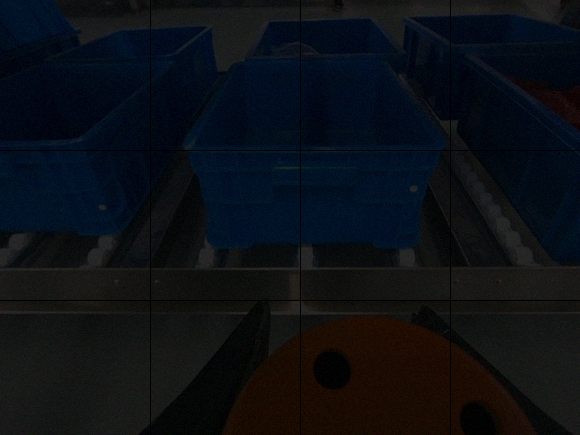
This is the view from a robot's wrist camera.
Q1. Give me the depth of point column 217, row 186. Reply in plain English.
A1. Point column 217, row 186 has a depth from the camera of 47.1cm.

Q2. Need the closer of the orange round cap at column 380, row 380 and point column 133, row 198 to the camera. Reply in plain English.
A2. Between the orange round cap at column 380, row 380 and point column 133, row 198, the lens is nearest to the orange round cap at column 380, row 380.

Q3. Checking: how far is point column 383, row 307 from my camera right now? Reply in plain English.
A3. The distance from the camera to point column 383, row 307 is 52.0cm.

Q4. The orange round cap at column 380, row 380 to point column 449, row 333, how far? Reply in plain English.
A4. The direct distance between the orange round cap at column 380, row 380 and point column 449, row 333 works out to 3.5cm.

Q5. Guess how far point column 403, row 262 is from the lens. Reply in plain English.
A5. Relative to the camera, point column 403, row 262 sits at a depth of 51.9cm.

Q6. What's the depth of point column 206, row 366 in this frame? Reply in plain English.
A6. The z-distance from the camera to point column 206, row 366 is 7.5cm.

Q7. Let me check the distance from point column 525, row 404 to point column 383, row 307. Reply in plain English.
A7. The Euclidean distance from point column 525, row 404 to point column 383, row 307 measures 46.8cm.

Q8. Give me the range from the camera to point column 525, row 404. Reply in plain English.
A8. The camera is separated from point column 525, row 404 by 6.7cm.

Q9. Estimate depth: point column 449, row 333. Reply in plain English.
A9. The distance from the camera to point column 449, row 333 is 9.0cm.

